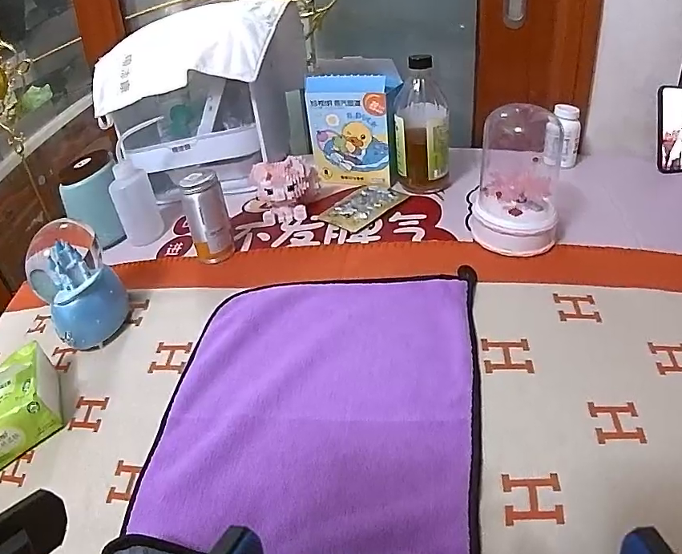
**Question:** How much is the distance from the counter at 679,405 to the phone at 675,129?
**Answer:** 0.575 m

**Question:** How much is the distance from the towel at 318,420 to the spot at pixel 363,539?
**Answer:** 0.116 m

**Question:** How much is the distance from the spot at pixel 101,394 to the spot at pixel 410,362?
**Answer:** 0.336 m

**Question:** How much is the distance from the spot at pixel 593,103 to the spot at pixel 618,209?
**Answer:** 0.228 m

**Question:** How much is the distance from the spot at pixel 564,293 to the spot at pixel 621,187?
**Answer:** 0.313 m

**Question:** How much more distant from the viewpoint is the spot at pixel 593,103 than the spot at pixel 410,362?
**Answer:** 0.286 m

